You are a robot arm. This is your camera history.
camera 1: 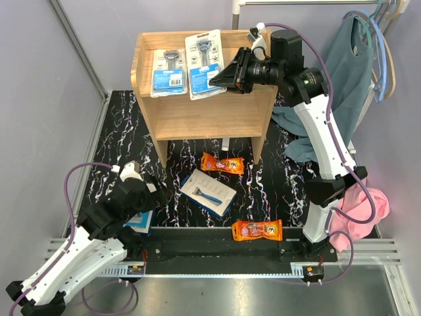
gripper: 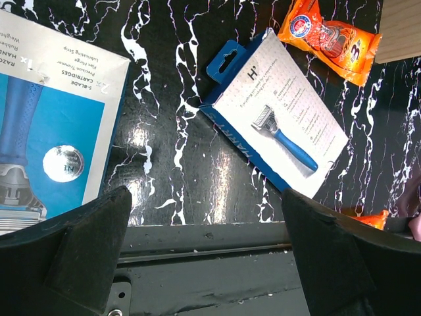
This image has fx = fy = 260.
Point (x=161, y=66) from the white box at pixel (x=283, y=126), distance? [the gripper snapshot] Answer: My estimate is 0.149m.
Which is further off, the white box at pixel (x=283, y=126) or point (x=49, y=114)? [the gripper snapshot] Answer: The farther one is the white box at pixel (x=283, y=126).
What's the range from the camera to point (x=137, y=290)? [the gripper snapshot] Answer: The camera is 0.273m from point (x=137, y=290).
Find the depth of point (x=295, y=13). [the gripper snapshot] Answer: 0.298m or so.
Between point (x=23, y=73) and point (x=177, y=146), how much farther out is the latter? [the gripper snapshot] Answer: Looks like 0.097m.
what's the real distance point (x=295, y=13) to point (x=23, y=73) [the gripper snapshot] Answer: It's about 0.284m.
